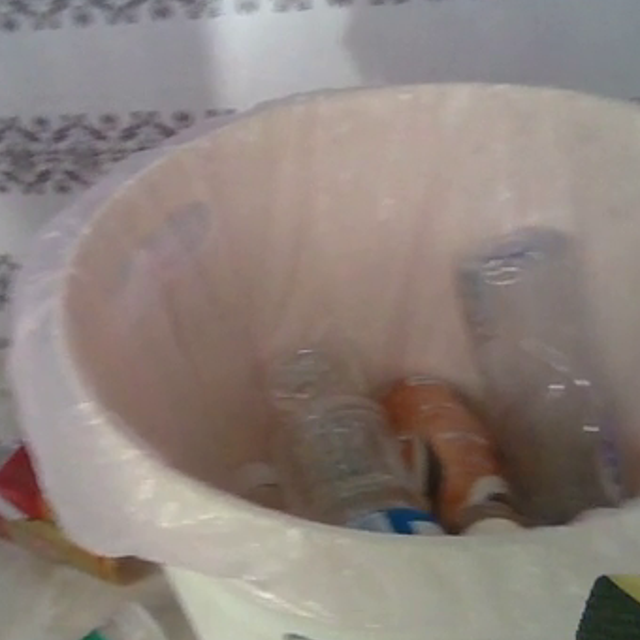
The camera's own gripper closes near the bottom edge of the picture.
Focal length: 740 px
Compute the distance along the gripper's forward axis from the finger tips to the bottle near column 341, row 447. Use a full sentence.
Along where the gripper points, the separation between its tips and the bottle near column 341, row 447 is 235 mm.
Are you pointing at the bin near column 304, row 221 closely enough that the miss is under 40 mm?
Nope.
In this wrist-cam shot, is the bottle near column 341, row 447 on the left or the right side of the fingers? Use a full sentence.
The lateral correction needed for the bottle near column 341, row 447 is to the right.
How deep is the bin relative to the fingertips, in the gripper's pointing direction? Use a full sentence.
In the pointing direction, the distance still to close between the jaws and the bin is 312 mm.
